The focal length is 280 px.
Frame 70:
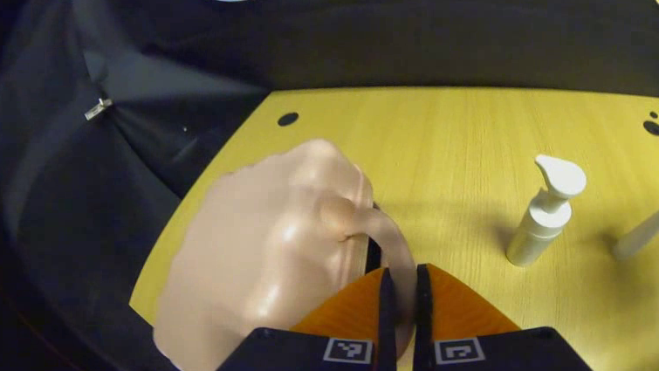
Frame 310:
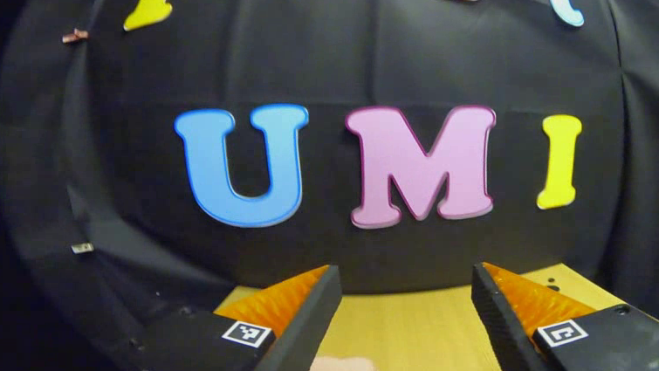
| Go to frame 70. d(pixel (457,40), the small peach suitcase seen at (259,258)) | 50.6 centimetres |
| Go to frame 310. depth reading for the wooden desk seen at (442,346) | 54.4 centimetres |
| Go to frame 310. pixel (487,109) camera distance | 57.7 centimetres |
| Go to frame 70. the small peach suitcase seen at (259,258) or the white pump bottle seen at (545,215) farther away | the white pump bottle |
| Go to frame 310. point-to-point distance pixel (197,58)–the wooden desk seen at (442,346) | 97.9 centimetres |
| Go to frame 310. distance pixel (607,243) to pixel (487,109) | 79.8 centimetres |
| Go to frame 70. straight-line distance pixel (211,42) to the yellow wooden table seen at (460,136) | 62.4 centimetres |
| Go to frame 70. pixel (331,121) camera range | 59.5 centimetres |
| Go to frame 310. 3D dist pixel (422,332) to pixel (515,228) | 42.6 centimetres |
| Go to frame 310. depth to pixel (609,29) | 45.8 centimetres |
